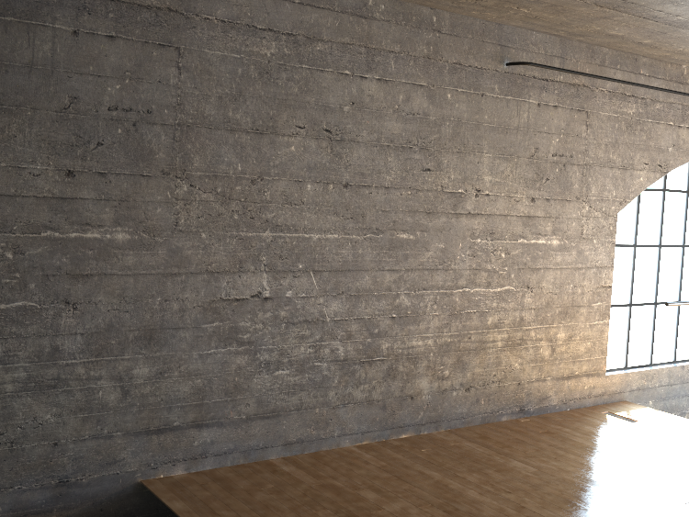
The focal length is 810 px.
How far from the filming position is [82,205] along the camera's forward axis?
141 inches

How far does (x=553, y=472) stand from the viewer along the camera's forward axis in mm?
4421

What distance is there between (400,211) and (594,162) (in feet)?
5.75

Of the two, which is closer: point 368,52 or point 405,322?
point 368,52

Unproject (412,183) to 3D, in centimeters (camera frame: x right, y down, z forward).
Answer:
(39, -44, 468)

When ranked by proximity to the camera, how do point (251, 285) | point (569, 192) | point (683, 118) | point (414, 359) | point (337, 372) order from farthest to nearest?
1. point (683, 118)
2. point (569, 192)
3. point (414, 359)
4. point (337, 372)
5. point (251, 285)

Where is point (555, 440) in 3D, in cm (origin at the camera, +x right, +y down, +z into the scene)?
(127, 110, 500)

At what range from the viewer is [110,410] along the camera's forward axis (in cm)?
378

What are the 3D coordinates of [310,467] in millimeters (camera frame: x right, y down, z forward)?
(-174, 1075, 4237)

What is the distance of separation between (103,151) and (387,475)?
214 centimetres

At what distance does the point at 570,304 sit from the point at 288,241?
2.33m

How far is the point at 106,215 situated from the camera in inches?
144

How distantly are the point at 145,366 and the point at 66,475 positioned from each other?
58 centimetres

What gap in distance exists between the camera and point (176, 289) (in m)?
3.90

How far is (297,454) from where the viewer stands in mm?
4421

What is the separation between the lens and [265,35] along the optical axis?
402 centimetres

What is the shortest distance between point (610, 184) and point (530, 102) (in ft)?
3.27

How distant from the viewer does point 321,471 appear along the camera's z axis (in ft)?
13.8

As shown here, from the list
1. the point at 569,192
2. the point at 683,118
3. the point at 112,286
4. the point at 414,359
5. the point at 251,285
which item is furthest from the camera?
the point at 683,118

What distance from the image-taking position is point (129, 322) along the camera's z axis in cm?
378

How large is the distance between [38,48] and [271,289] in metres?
1.63

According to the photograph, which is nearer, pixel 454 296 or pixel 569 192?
pixel 454 296

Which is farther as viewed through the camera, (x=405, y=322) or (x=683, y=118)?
(x=683, y=118)
